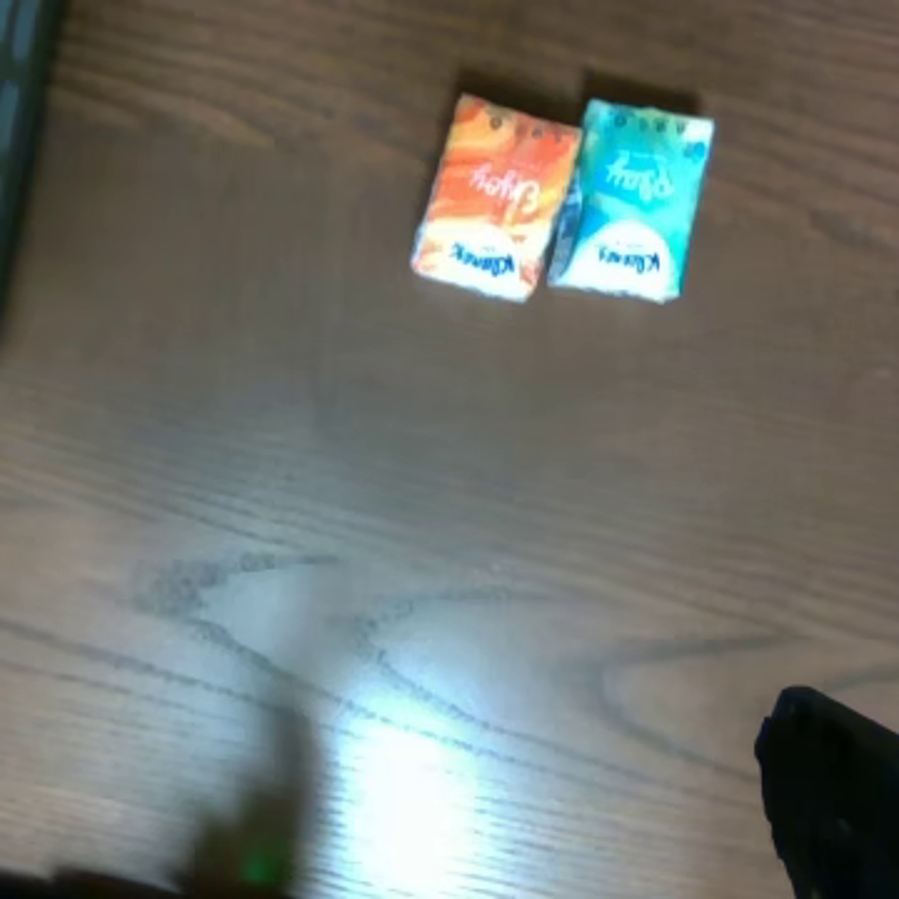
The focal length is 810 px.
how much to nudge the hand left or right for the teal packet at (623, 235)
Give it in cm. Something like 10.5 centimetres right.
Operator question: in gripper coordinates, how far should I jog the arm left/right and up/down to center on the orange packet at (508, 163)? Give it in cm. Shift 5.9 centimetres right and 3.2 centimetres up.
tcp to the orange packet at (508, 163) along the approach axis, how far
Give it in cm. 27.7 centimetres forward.
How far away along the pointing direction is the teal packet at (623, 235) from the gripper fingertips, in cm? I'd say 26.1 centimetres.
